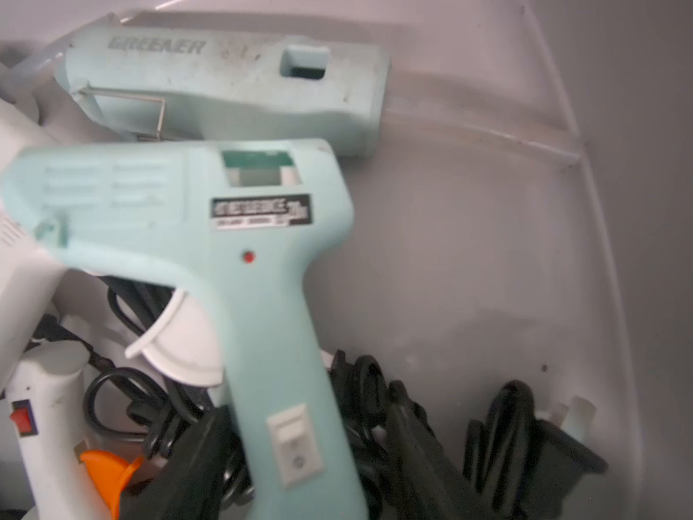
the mint hot melt glue gun at x=214, y=219 side relative to gripper (left/right) = left
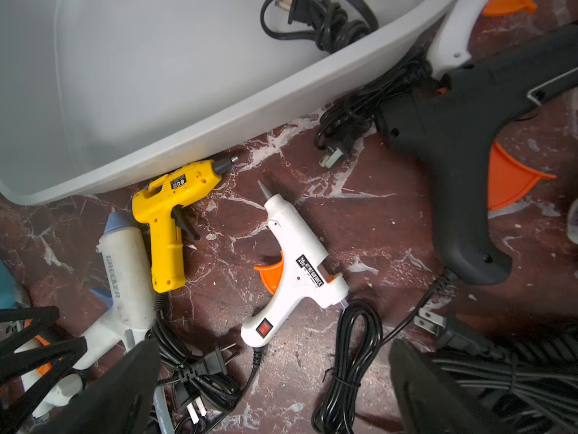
the yellow gun at x=159, y=204 side relative to gripper (left/right) = left
